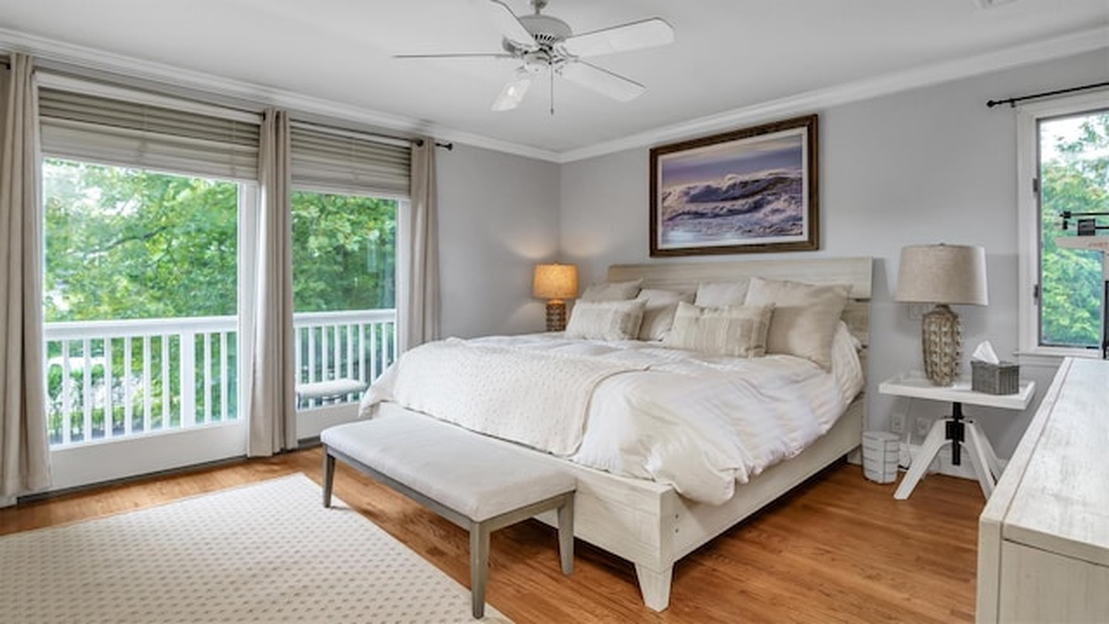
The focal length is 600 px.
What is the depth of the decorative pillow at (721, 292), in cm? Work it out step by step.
Edge pixels: (695, 296), (746, 293)
Real size ≈ 33.8 cm
Size in pixels = √((746 − 695)² + (296 − 293)²) = 51 px
Depth = focal length × real size / size in pixels = 600 × 33.8 / 51 = 397.6 cm
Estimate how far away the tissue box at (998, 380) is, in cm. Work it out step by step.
Edge pixels: (971, 377), (1020, 377)
Real size ≈ 22.9 cm
Size in pixels = 1020 − 971 = 49 px
Depth = focal length × real size / size in pixels = 600 × 22.9 / 49 = 280.4 cm
